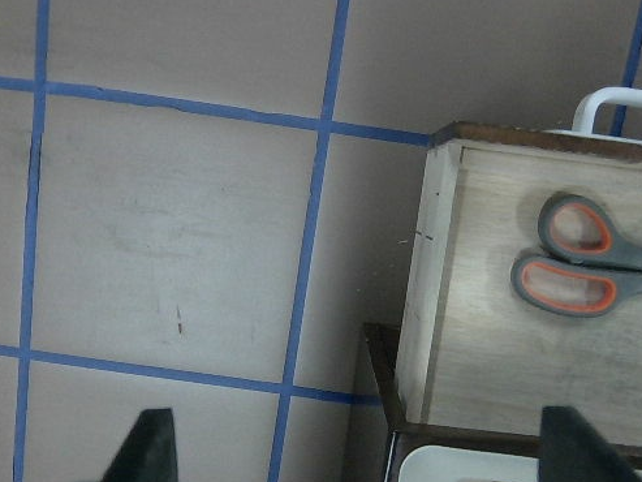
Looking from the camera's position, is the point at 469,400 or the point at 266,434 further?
the point at 266,434

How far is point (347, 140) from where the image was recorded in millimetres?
512

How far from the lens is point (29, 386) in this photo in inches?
21.42

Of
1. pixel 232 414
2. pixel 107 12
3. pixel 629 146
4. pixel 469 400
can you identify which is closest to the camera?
pixel 629 146

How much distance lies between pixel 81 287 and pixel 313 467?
0.264 meters

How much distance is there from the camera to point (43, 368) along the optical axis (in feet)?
1.777

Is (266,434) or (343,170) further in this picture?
(266,434)

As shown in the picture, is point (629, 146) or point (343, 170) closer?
point (629, 146)

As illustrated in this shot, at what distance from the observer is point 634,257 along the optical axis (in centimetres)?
39.7

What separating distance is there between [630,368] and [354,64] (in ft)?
1.008

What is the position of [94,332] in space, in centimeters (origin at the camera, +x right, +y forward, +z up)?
(-20.2, 53.7, -8.2)

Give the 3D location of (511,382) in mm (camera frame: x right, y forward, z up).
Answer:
(128, 410, -96)

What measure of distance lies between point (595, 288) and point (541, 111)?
0.569 ft

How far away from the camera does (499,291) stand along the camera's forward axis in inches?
15.99

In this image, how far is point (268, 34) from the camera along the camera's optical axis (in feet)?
1.642

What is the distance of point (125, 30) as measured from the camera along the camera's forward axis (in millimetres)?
500

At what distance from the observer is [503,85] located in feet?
1.661

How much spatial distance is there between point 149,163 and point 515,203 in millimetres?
297

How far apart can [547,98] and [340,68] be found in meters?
0.172

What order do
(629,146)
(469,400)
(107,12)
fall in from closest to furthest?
(629,146) → (469,400) → (107,12)

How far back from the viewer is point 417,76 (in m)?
0.505

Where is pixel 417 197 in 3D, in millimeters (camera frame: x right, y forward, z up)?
(81, 519, 37)

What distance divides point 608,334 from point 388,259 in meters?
0.185
